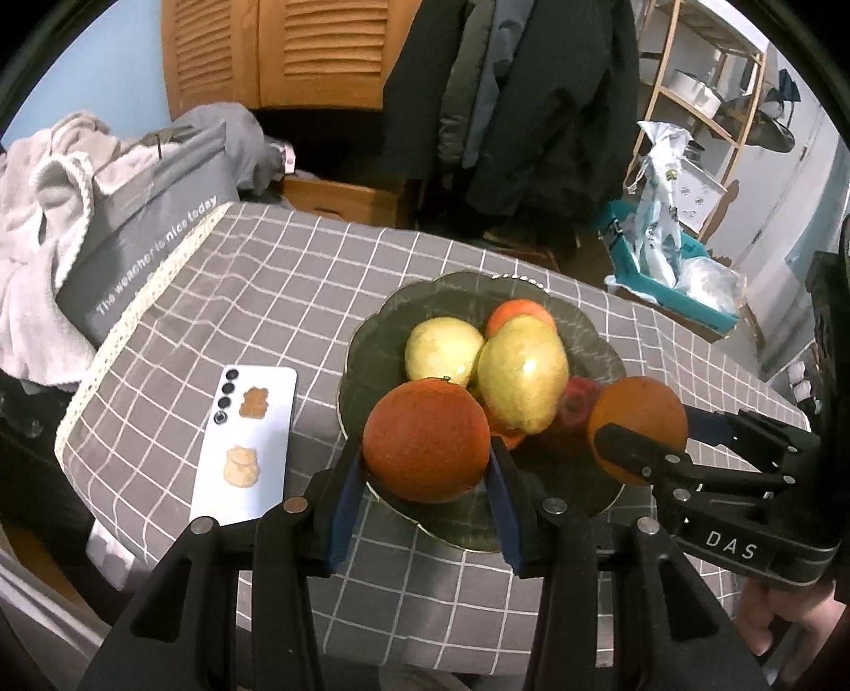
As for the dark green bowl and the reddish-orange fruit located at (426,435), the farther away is the dark green bowl.
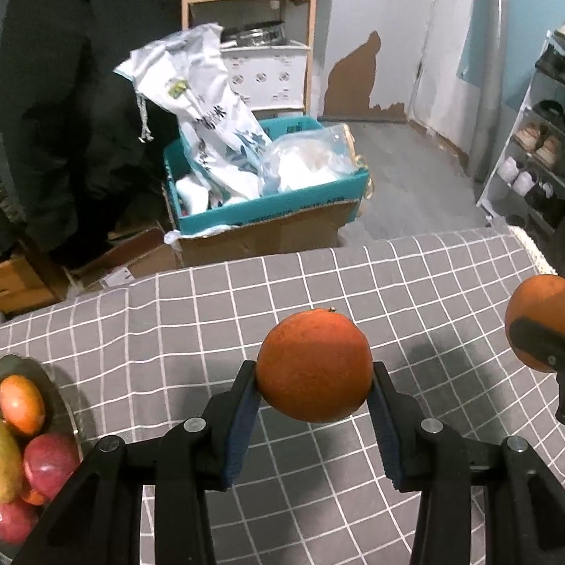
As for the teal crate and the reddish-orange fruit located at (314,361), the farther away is the teal crate.
